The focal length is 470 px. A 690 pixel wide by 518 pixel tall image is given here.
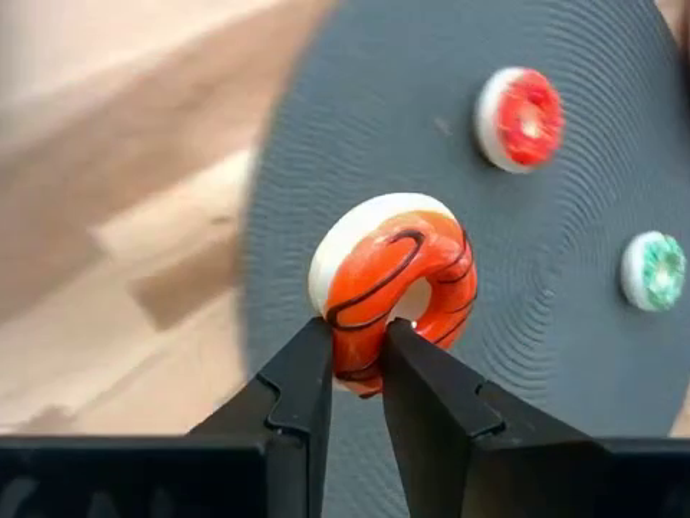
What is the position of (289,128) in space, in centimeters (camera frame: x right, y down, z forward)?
(-2.2, -5.2, 18.7)

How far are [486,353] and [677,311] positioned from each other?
196 mm

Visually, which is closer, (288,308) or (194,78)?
(194,78)

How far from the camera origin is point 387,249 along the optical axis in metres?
0.104

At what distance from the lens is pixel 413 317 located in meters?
0.123

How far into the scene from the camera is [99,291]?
156 millimetres

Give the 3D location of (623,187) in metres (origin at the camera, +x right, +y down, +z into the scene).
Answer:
(0.178, -0.046, 0.307)

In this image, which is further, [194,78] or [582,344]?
[582,344]

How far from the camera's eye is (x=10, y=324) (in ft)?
0.470

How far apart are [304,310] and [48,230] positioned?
98mm

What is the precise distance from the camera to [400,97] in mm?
214

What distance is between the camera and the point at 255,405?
6.3cm

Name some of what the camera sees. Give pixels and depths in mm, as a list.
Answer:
- red donut [396, 288]: 105 mm

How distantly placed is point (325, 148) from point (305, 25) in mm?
50

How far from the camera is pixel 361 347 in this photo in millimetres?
103

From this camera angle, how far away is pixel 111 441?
0.033m

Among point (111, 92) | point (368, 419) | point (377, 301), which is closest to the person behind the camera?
point (377, 301)
